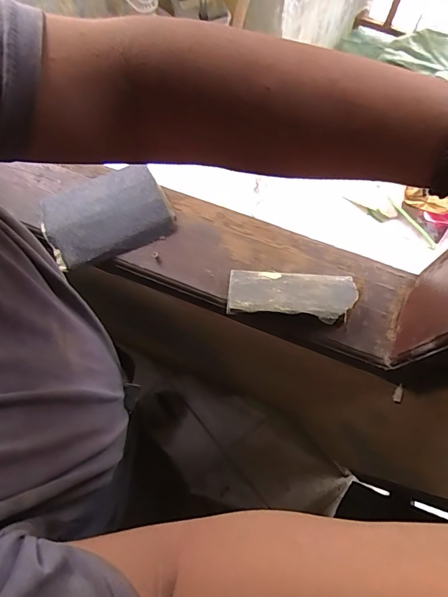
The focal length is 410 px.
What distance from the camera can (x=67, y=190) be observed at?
550mm

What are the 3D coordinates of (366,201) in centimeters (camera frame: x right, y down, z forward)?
(50.0, -34.1, 145.1)

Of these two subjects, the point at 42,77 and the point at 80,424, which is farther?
the point at 80,424

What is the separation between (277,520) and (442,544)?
0.085m

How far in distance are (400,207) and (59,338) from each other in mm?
1331

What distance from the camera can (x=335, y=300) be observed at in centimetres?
46.5

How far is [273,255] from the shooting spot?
0.508 meters

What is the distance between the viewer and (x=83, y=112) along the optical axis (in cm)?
20.9

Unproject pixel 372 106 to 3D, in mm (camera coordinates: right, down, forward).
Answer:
(73, -95, 203)

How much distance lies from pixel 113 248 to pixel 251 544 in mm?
383

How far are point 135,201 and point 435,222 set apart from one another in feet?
3.844

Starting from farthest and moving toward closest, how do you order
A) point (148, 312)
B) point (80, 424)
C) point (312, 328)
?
point (148, 312)
point (312, 328)
point (80, 424)

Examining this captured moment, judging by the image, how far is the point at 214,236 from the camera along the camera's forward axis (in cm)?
52.1

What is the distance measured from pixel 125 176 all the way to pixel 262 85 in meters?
0.378

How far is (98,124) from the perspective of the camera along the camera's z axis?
0.701ft

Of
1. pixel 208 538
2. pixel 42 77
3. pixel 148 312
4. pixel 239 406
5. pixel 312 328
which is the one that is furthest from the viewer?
pixel 239 406

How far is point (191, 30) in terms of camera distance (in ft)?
0.690

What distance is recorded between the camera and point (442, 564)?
178mm

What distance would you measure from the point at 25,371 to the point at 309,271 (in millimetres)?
334

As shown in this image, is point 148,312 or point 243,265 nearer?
point 243,265

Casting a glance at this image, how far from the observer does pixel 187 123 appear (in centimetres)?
20.5

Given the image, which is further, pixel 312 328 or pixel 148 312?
pixel 148 312

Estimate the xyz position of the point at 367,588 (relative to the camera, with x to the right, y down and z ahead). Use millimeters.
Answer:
(64, 130, 184)
